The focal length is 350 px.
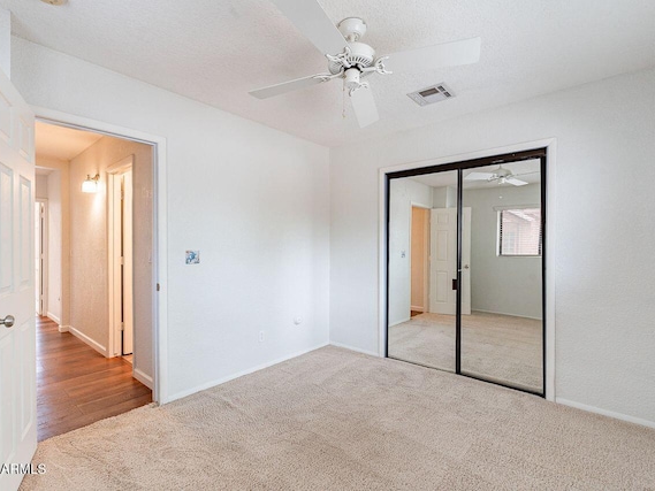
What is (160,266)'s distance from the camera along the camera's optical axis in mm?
2895

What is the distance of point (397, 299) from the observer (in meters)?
4.09

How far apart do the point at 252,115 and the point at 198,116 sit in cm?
53

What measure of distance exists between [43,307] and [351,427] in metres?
6.45

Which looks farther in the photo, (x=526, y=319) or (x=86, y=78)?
(x=526, y=319)

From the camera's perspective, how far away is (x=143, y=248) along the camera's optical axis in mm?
3417

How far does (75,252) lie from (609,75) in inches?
250

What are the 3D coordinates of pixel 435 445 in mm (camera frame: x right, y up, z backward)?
(707, -1305, -2282)

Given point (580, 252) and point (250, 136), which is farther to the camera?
point (250, 136)

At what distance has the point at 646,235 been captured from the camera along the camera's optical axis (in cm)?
248

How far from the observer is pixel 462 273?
11.6 ft

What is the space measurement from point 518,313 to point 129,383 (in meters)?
3.74

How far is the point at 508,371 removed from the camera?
3.27 metres

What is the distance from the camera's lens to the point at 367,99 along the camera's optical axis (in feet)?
7.42

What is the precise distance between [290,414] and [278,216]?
6.61 feet

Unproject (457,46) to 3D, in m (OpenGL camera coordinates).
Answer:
(0.62, 0.95, -1.66)

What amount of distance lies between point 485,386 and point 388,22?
3017 mm

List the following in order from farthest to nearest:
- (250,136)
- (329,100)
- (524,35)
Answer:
(250,136)
(329,100)
(524,35)

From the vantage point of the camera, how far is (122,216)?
4.13 m

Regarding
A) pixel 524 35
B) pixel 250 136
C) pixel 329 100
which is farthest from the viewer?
pixel 250 136

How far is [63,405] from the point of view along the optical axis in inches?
115

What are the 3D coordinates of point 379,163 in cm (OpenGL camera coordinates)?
(60, 94, -405)
